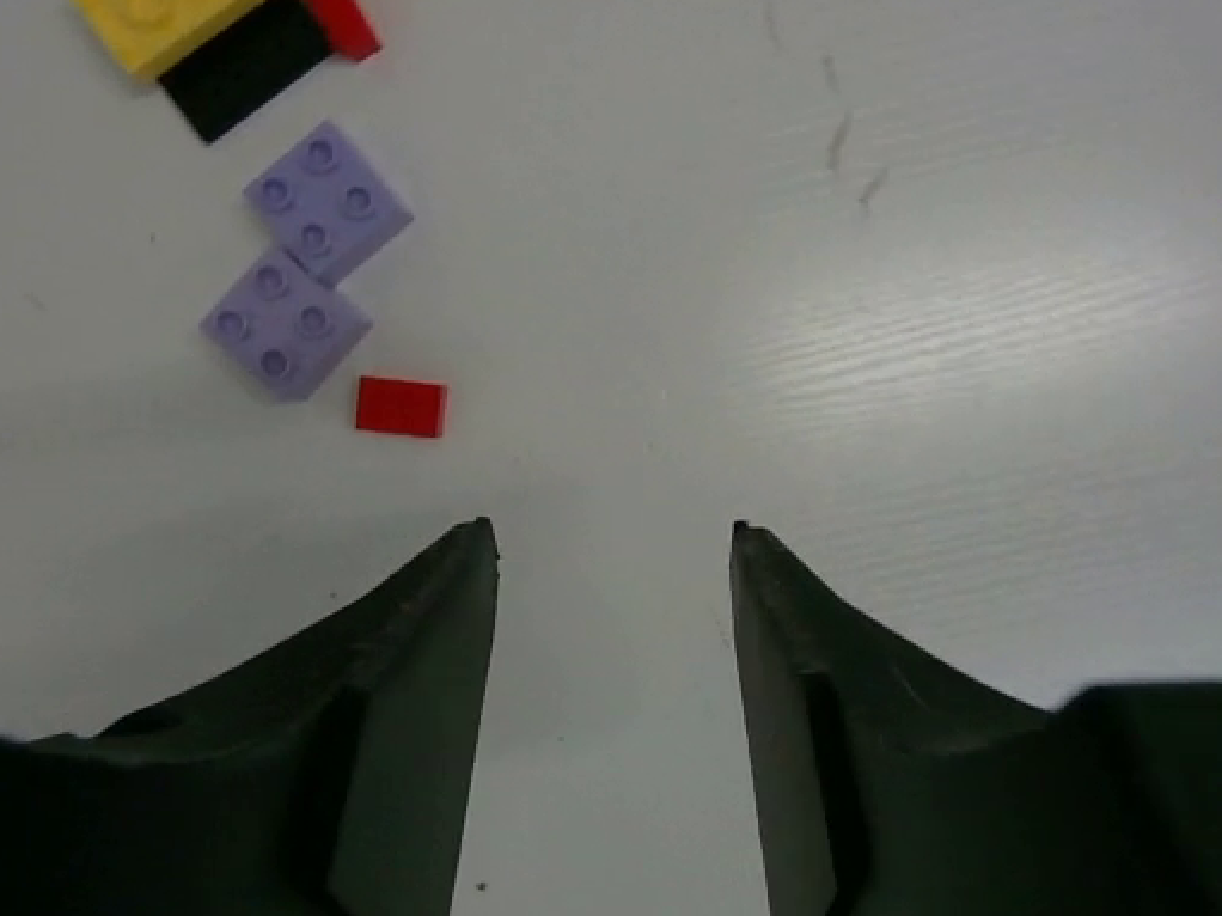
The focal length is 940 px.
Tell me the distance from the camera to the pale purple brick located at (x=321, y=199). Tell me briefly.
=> About 25.7cm from the camera.
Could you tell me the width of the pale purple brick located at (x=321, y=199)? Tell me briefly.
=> About 3.3cm.
